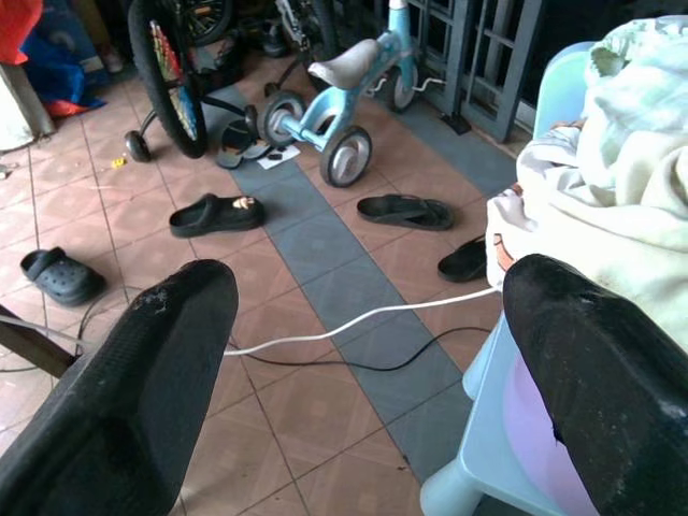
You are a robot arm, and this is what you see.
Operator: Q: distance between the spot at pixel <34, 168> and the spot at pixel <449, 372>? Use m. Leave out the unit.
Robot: 1.427
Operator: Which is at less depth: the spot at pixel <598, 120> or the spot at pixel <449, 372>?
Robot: spot at pixel <598, 120>
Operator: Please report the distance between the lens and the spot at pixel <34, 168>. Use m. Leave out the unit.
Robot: 1.401
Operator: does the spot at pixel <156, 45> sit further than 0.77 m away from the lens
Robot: Yep
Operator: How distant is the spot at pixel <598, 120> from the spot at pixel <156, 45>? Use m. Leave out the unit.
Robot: 1.200
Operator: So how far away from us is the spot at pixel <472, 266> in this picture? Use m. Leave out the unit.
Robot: 1.011
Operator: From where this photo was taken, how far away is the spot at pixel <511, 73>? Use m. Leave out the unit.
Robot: 1.088
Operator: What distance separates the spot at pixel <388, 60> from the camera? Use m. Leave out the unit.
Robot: 1.200
